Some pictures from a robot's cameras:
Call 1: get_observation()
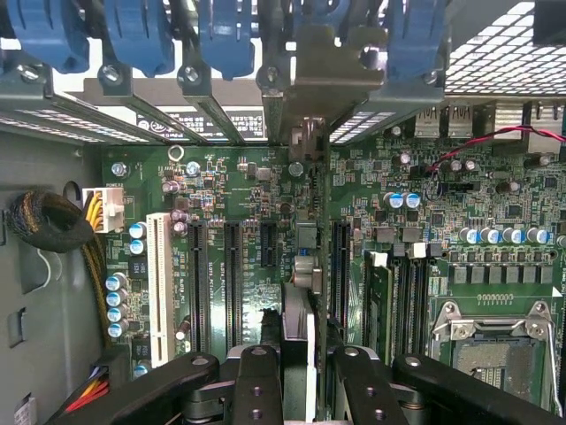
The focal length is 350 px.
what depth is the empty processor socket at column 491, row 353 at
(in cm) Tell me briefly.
20.9 cm, roughly.
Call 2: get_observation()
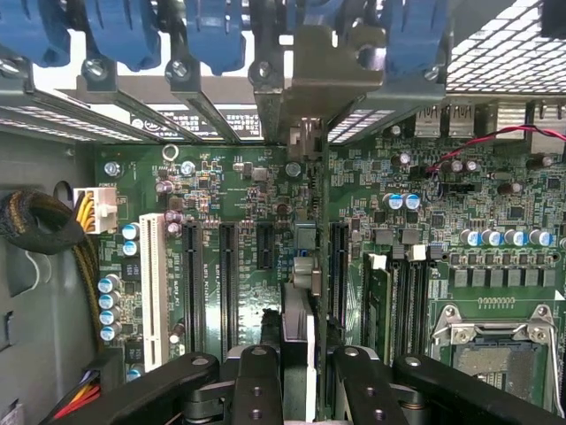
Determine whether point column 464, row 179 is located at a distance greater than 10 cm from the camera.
yes
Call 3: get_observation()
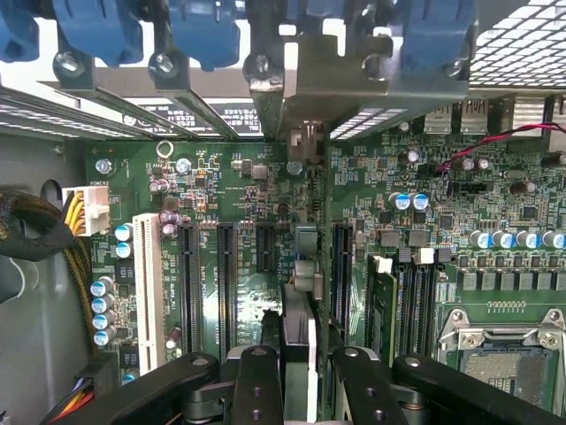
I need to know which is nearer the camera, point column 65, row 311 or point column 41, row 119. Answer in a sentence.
The closer one is point column 41, row 119.
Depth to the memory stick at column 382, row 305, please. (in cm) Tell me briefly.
About 17.3 cm from the camera.
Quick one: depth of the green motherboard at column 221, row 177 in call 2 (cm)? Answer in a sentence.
The camera is 19.4 cm from the green motherboard at column 221, row 177 in call 2.
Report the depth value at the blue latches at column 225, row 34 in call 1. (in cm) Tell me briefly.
Roughly 7.5 cm.
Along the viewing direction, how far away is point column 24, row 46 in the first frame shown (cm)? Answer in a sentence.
That's 7.6 cm.
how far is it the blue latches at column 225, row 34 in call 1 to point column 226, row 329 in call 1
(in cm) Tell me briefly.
Around 16.9 cm, point to point.
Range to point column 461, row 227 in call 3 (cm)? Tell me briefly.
18.9 cm, roughly.
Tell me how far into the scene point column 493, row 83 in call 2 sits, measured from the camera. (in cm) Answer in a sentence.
The camera is 14.3 cm from point column 493, row 83 in call 2.
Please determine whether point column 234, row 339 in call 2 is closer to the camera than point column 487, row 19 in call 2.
no
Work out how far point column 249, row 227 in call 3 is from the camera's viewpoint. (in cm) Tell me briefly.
Depth: 18.7 cm.
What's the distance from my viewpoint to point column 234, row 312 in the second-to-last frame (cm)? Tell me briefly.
About 19.9 cm from the camera.
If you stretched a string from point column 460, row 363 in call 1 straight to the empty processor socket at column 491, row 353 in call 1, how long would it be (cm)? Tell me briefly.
Looks like 2.0 cm.
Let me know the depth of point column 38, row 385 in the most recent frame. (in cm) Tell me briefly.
15.8 cm or so.
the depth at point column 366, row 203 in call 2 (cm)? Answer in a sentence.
The camera is 19.7 cm from point column 366, row 203 in call 2.
